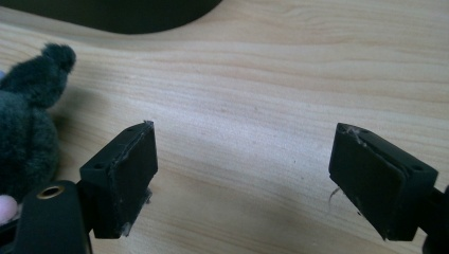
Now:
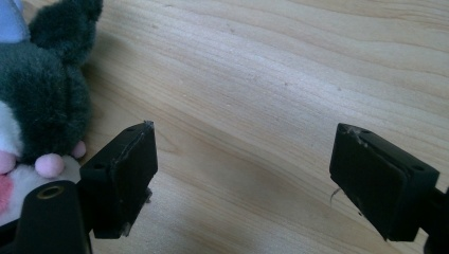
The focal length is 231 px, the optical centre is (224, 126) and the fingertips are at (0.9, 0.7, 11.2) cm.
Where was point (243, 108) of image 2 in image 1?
[217, 136]
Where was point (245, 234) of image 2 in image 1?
out of view
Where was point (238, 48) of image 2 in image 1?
[205, 84]
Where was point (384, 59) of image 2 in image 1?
[342, 75]
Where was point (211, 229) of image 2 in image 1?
out of view
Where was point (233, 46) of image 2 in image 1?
[200, 83]
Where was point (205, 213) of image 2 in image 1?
out of view
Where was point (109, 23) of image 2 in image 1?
[84, 80]
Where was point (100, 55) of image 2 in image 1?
[73, 107]
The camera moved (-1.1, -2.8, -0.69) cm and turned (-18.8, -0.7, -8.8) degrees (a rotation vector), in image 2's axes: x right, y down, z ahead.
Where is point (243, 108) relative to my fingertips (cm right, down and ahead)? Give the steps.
In image 1: (217, 136)
Lens distortion: small
Corrected for the turn = (217, 136) rotated by (18.8, 0.7, 8.8) degrees = (224, 58)
Parallax in y = 58 − 108 = -50 px
Pixels from centre = 58 − 126 = -68 px
Depth = (focal length × move down − pixels from centre × move ahead) / parallax = (231 × (-2.8) − (-68) × (-0.69)) / (-50) = (-646.8 − 46.92) / (-50) = -693.72 / (-50) = 13.9 cm
Right of the camera = (x − centre x) × depth / focal length = (243 − 224) × 13.9 / 231 = 1.1 cm
Down from the camera = (y − centre y) × depth / focal length = (108 − 126) × 13.9 / 231 = -1.1 cm
From the fingertips = (right, down, depth) − fingertips = (1.1, -1.1, 13.9) − (0.9, 0.7, 11.2) = (0.2, -1.8, 2.7) cm
Is that point where the fingertips would close? no
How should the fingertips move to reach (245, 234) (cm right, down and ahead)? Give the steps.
In image 1: out of view, so can't triangulate
Depth by eye ≈ 13.1 cm
Right of the camera = (x − centre x) × depth / focal length = (245 − 224) × 13.1 / 231 = 1.2 cm
Down from the camera = (y − centre y) × depth / focal length = (234 − 126) × 13.1 / 231 = 6.1 cm
From the fingertips = (right, down, depth) − fingertips = (1.2, 6.1, 13.1) − (0.9, 0.7, 11.2) = (0.3, 5.4, 1.9) cm
Is that point where the fingertips would close? no
